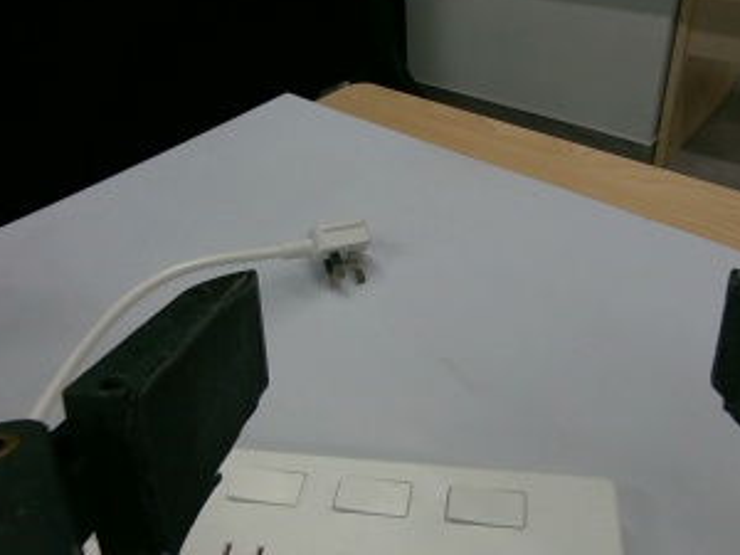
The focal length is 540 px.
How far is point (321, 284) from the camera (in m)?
0.339
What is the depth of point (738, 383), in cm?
9.1
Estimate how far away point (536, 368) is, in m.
0.276
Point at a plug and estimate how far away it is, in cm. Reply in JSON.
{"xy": [341, 240], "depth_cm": 32.2}
